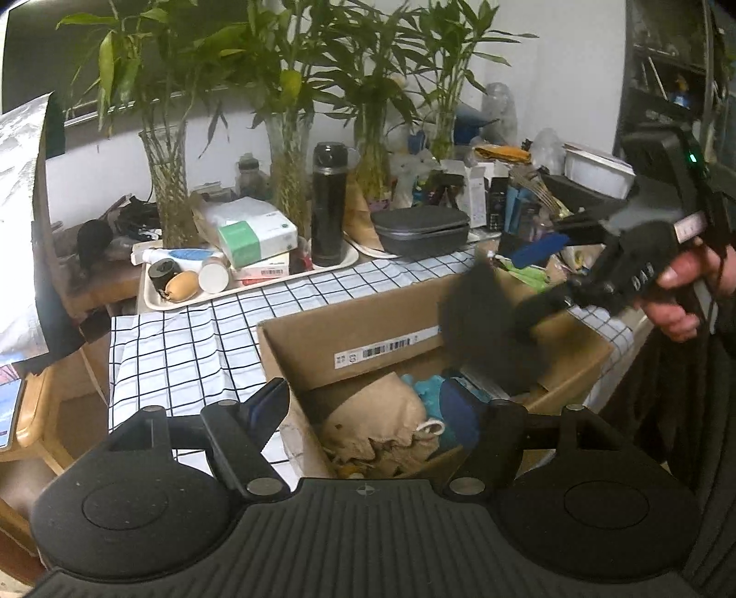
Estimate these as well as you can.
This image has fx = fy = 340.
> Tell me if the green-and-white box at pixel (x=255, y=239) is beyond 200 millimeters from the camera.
yes
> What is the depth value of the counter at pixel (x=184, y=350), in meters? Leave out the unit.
0.441
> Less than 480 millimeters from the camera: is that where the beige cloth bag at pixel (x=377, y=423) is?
yes
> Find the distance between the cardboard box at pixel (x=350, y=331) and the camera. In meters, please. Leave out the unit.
0.293
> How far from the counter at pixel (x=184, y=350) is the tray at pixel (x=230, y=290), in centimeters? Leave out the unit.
14.1
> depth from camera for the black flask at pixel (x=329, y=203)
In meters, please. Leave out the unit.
0.593
